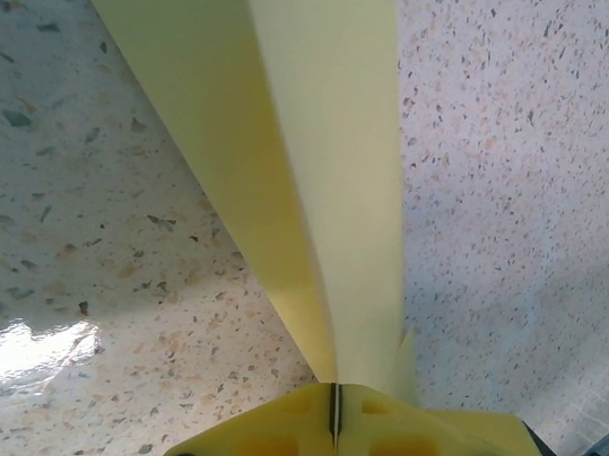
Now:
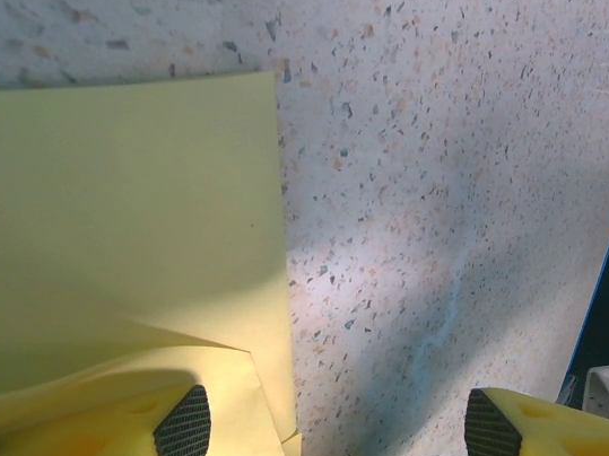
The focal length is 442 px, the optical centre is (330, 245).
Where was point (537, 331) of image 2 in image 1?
[604, 319]
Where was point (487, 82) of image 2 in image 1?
[493, 43]
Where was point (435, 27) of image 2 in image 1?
out of view
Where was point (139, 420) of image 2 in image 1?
on the gripper
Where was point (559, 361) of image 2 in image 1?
out of view
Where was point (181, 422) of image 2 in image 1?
on the gripper
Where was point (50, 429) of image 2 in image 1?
on the gripper
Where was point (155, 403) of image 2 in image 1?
on the gripper
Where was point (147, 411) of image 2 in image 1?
on the gripper
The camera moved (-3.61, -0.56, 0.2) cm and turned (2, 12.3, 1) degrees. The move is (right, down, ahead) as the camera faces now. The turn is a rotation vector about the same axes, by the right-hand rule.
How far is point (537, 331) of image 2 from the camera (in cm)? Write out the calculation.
In image 1: (604, 319)
Lens distortion: small
Corrected for the turn = (604, 319) rotated by (-2, -12.3, -1) degrees = (489, 323)
Shift in x = 489 - 537 = -48 px
Pixels from centre = 489 - 330 = 159 px
Depth = (focal length · move right - pixels from centre · move ahead) / shift = (442 · (-3.61) - 159 · 0.2) / (-48) = (-1595.62 - 31.8) / (-48) = -1627.42 / (-48) = 33.9 cm
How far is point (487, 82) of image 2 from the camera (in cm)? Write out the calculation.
In image 1: (493, 43)
Lens distortion: small
Corrected for the turn = (493, 43) rotated by (-2, -12.3, -1) degrees = (387, 69)
Shift in x = 387 - 487 = -100 px
Pixels from centre = 387 - 330 = 57 px
Depth = (focal length · move right - pixels from centre · move ahead) / shift = (442 · (-3.61) - 57 · 0.2) / (-100) = (-1595.62 - 11.4) / (-100) = -1607.02 / (-100) = 16.1 cm
